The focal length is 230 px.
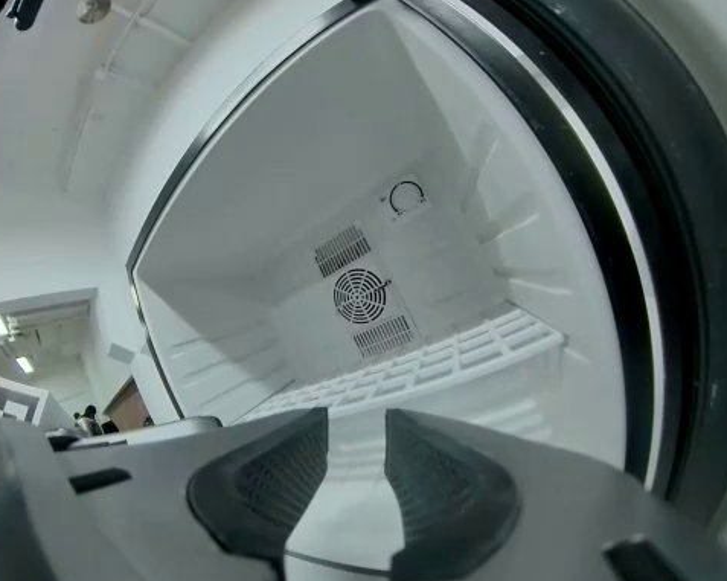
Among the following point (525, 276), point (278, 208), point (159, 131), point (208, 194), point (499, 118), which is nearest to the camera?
point (499, 118)

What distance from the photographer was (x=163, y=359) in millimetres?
214

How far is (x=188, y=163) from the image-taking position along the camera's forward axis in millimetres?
151

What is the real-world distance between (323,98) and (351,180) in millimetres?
133

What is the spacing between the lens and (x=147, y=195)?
1.140 m

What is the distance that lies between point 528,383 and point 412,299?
0.633ft

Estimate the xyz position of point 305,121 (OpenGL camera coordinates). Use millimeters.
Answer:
(-46, 139, -159)

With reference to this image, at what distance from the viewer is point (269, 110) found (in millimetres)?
136

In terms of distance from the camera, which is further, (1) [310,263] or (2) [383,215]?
(1) [310,263]

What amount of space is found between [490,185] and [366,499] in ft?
1.260

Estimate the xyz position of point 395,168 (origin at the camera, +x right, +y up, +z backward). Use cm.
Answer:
(4.4, 16.4, -28.8)

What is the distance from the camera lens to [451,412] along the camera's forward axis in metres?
0.302

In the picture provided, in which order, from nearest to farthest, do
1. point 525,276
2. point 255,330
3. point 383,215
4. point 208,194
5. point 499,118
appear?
1. point 499,118
2. point 525,276
3. point 208,194
4. point 383,215
5. point 255,330

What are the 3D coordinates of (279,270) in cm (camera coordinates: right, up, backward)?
(-15.0, 3.6, -39.2)

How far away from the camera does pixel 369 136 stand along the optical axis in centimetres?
20.8

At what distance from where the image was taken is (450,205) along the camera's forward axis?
0.892 ft

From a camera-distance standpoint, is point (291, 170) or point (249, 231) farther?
point (249, 231)

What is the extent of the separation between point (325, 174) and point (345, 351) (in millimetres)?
261

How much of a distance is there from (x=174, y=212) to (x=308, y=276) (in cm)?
22.1

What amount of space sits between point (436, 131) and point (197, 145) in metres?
0.198

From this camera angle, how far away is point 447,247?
0.943 feet

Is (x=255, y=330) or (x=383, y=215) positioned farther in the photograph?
(x=255, y=330)

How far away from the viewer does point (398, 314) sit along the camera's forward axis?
0.323 m
